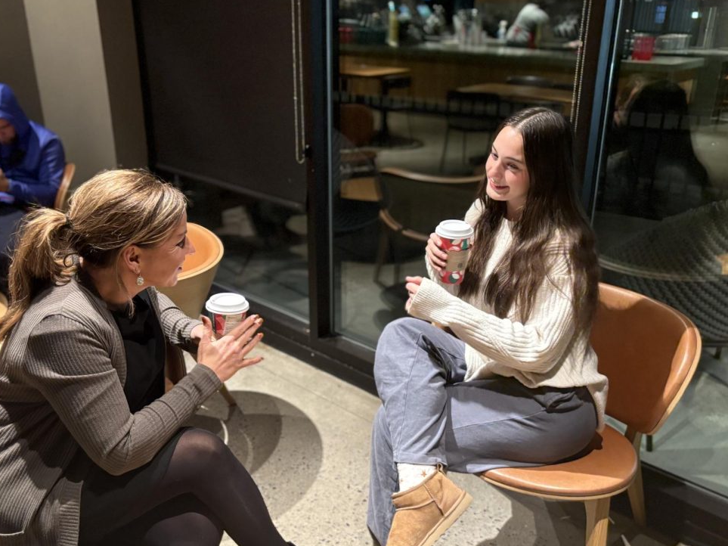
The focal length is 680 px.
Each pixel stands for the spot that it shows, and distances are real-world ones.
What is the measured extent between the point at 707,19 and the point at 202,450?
1.75 meters

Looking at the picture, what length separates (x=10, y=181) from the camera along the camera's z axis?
130 inches

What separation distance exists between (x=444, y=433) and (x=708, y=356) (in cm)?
103

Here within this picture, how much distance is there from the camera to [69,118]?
3.87m

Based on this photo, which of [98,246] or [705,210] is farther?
[705,210]

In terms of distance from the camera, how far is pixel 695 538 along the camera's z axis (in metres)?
2.13

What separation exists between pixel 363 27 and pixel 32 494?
2.13 metres

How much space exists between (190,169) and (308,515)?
201 cm

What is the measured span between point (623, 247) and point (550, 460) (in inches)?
33.5

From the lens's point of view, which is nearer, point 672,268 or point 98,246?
point 98,246

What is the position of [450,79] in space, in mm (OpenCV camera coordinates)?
(348, -782, 2740)

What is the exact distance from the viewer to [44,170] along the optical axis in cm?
336

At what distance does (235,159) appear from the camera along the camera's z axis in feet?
10.7

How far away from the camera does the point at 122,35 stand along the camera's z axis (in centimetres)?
348

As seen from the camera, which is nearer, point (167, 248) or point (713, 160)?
point (167, 248)

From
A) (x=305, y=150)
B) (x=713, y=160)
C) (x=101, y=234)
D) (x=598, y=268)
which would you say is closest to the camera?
(x=101, y=234)

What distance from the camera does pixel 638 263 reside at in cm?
221

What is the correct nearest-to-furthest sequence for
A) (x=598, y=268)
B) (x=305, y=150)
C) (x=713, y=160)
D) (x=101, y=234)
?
(x=101, y=234)
(x=598, y=268)
(x=713, y=160)
(x=305, y=150)

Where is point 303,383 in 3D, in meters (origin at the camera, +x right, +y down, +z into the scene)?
(-0.27, 0.49, 3.04)

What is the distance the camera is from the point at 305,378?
307cm

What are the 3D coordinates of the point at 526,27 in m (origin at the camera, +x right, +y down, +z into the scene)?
(0.60, -0.90, 2.49)

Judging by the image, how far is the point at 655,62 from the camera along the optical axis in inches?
78.4

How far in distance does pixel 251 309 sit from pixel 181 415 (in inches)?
79.7
